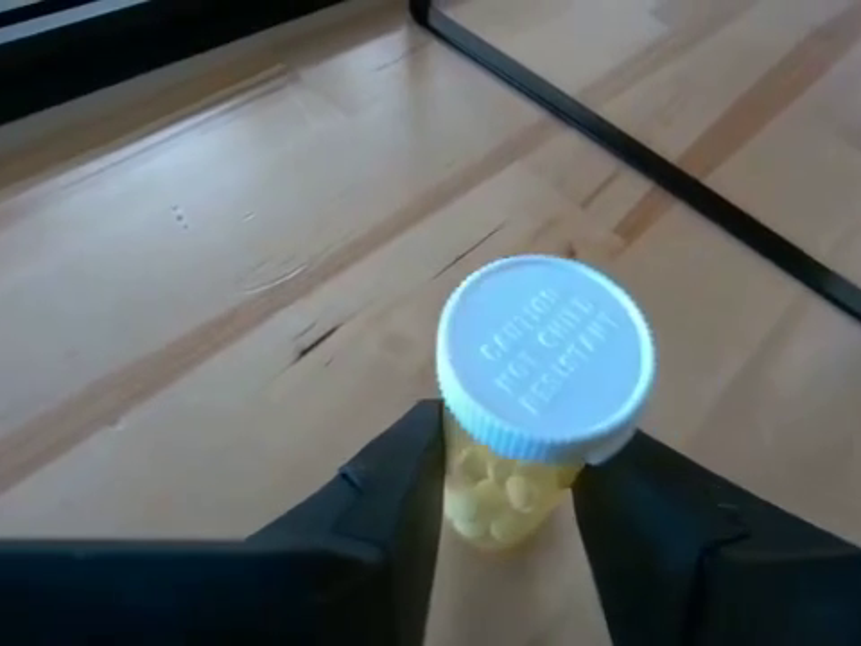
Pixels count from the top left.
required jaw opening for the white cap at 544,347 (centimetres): 2.7
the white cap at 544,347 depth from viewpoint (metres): 0.074
